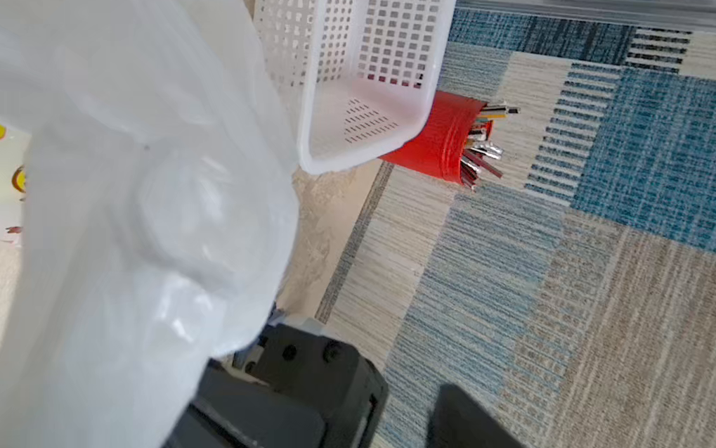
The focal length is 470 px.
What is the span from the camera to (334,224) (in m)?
0.755

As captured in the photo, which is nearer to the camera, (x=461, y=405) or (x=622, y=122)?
(x=461, y=405)

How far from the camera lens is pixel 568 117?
2.711 ft

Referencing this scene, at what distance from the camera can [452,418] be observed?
9.7 centimetres

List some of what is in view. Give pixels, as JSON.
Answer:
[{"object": "plastic bag", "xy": [10, 23]}]

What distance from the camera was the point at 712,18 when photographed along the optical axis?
77.6 centimetres

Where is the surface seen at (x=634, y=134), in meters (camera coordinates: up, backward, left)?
(0.128, -0.791, -0.373)

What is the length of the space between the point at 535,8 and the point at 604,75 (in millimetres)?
154

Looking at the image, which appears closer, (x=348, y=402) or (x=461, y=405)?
(x=461, y=405)

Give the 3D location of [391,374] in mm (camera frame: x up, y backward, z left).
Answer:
(-216, -834, -39)

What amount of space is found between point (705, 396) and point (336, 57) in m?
0.558

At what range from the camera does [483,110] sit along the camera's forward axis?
61.0cm

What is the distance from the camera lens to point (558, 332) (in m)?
0.770

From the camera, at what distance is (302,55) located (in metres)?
0.377

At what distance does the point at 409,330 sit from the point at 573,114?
40.2cm

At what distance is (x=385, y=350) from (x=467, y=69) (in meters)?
0.478

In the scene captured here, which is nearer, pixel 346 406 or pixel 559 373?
pixel 346 406

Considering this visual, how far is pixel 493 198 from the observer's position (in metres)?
0.839
